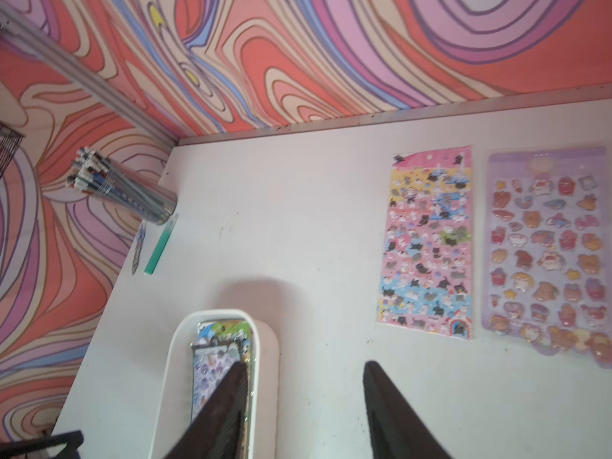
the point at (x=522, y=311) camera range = 257 mm
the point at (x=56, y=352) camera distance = 583 mm
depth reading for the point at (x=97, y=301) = 639 mm
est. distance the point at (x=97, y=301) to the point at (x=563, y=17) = 943 mm
